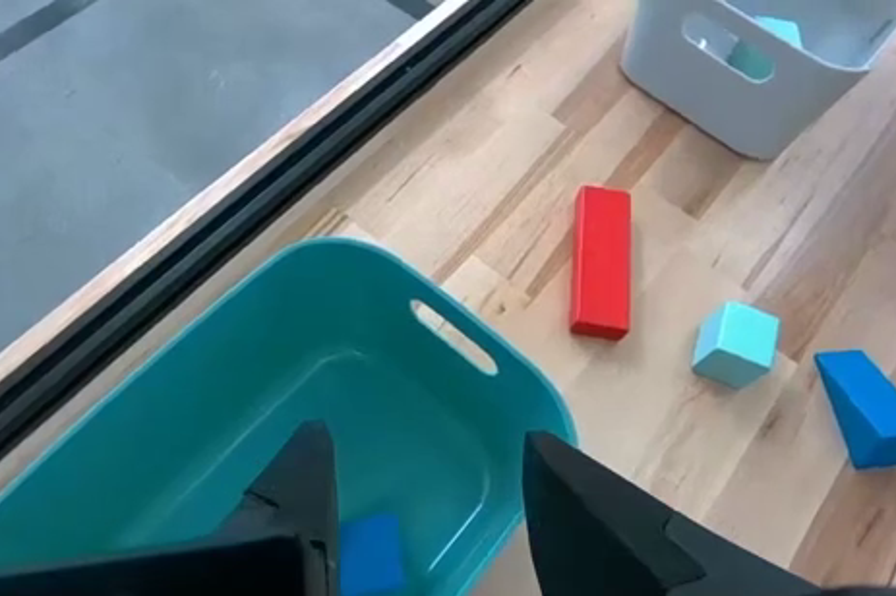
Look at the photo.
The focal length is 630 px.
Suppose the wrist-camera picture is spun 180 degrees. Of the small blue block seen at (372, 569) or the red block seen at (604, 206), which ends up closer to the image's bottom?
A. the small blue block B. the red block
B

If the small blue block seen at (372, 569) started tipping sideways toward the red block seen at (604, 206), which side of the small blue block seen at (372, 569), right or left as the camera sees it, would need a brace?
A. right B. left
A

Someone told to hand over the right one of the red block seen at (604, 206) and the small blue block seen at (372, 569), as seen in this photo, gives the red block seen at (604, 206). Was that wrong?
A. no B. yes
A

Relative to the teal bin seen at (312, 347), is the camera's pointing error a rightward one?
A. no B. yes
B

